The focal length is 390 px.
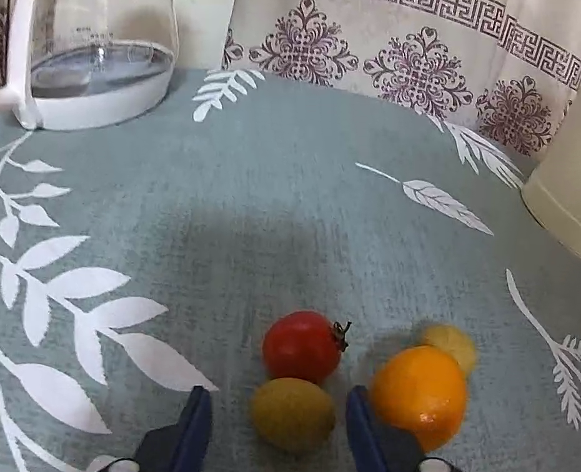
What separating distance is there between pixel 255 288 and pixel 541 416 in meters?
0.16

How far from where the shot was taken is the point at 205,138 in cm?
27.2

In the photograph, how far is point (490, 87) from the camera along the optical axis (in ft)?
1.53

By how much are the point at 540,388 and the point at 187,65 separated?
1.679ft

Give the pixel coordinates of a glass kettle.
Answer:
(93, 17)

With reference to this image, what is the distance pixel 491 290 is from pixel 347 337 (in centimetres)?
10.7

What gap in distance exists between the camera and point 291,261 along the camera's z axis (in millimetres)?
190

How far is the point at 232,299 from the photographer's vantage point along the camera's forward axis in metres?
0.16

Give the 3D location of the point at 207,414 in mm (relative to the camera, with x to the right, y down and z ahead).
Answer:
(-23, 50, 98)

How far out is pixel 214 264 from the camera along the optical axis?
178 millimetres

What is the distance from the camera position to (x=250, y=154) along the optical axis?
0.864ft

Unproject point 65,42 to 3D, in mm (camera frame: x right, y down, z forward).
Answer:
(-168, -158, 234)

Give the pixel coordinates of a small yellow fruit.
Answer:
[452, 345]

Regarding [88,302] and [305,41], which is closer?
[88,302]

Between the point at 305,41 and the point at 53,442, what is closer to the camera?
the point at 53,442

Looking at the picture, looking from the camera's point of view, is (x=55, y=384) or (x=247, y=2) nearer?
(x=55, y=384)

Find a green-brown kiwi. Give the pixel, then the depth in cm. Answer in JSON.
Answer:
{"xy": [293, 415], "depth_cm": 11.1}

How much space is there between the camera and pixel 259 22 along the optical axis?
0.39m

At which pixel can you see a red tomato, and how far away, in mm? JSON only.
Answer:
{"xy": [302, 346], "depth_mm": 130}

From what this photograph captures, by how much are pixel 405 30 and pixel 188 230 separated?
1.320 feet

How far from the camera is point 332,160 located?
0.917ft
